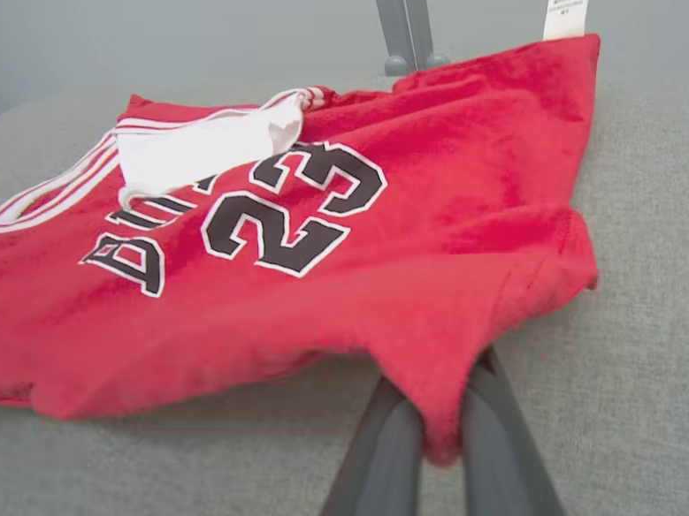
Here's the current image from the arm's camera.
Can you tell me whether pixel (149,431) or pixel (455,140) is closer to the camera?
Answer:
pixel (149,431)
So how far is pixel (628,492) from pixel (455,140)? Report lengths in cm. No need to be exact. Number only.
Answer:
20
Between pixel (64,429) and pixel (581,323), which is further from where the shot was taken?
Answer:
pixel (64,429)
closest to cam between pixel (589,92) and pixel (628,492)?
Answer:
pixel (628,492)
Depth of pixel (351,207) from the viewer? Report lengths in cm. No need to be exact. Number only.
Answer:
25
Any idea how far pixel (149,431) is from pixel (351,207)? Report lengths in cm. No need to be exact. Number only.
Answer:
14
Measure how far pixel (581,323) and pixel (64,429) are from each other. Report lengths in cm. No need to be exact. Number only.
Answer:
24
